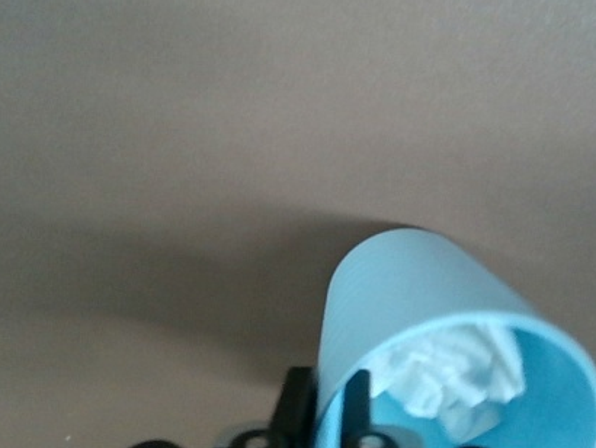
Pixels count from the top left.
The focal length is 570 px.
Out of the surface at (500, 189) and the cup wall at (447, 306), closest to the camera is the cup wall at (447, 306).
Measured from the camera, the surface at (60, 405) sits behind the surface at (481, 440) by 5.6 cm.
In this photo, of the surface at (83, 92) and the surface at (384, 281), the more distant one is the surface at (83, 92).
